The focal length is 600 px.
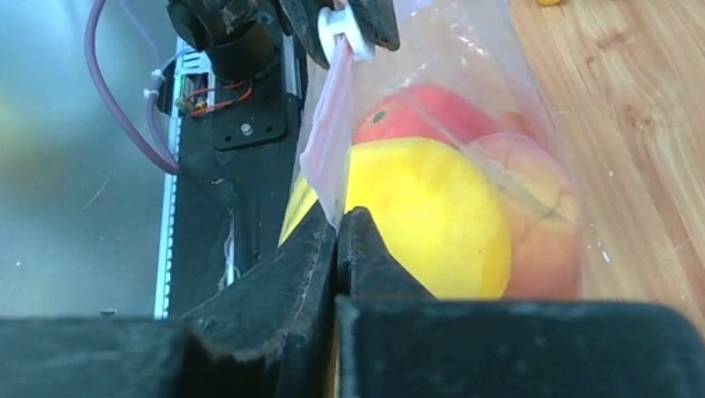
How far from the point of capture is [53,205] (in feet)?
1.878

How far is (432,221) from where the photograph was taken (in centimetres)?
16.5

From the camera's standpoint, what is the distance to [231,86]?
1.900ft

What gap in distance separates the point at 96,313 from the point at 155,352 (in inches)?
20.26

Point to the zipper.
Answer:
(328,112)

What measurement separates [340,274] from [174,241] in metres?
0.445

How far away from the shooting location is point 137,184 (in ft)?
1.842

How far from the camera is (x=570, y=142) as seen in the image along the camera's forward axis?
0.480m

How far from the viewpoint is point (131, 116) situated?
23.90 inches

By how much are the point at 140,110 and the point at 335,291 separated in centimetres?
56.2

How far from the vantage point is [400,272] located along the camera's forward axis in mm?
98

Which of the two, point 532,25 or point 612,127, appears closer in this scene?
point 612,127

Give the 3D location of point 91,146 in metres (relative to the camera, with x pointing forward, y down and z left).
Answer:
(0.598, -0.053, 0.260)

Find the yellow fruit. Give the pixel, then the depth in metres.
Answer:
[429, 209], 0.166 metres

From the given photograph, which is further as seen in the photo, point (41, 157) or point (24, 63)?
point (24, 63)

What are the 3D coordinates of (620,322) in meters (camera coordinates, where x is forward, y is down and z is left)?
(0.036, 0.007, -0.016)

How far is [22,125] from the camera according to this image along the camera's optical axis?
0.636 m

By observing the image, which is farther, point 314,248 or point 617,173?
point 617,173

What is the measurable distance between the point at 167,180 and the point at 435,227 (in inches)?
17.12
